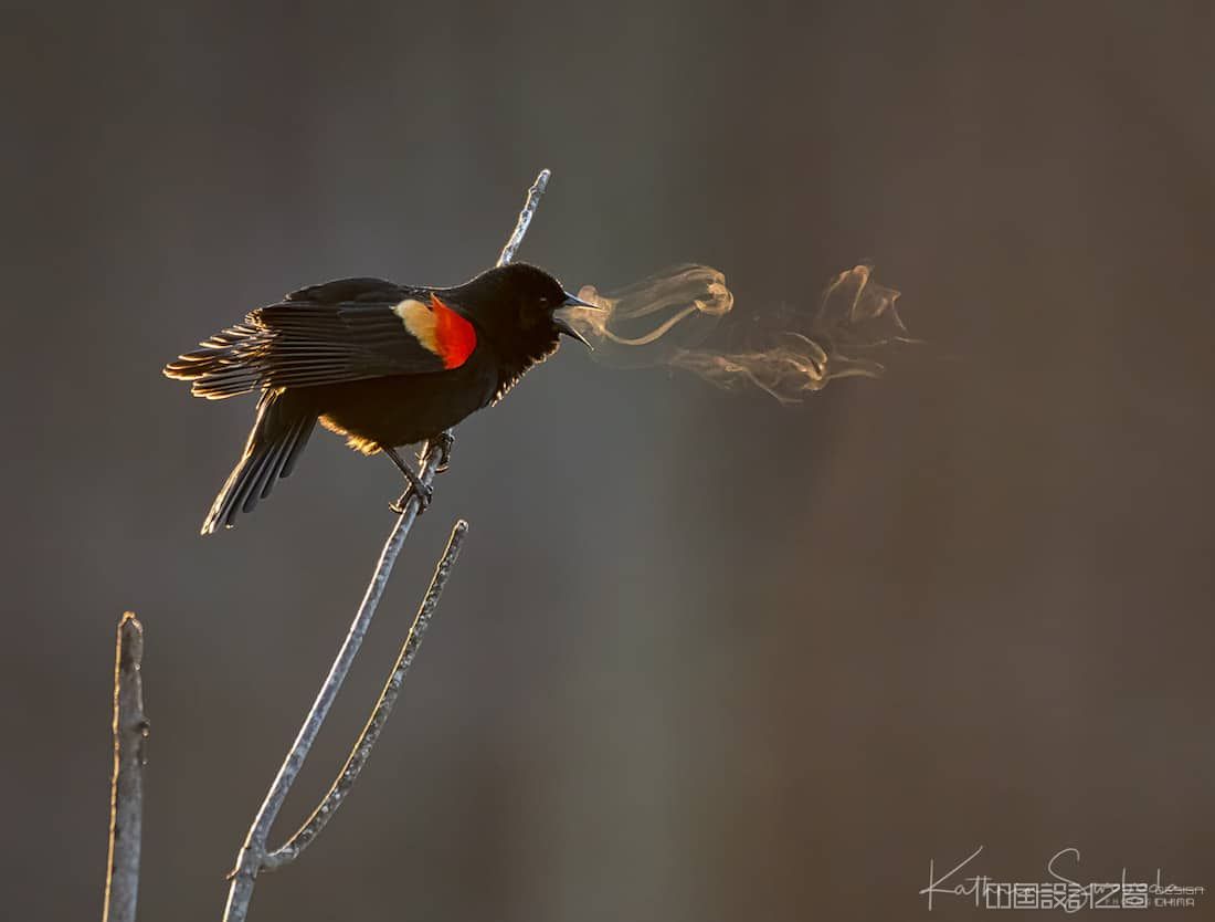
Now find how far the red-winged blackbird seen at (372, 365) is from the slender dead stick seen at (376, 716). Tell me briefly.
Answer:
Roughly 20.3 cm in a straight line.
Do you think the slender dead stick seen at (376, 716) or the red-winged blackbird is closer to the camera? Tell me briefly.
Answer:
The slender dead stick, by the look of it.
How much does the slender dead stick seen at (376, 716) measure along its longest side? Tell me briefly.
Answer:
around 14.7 cm
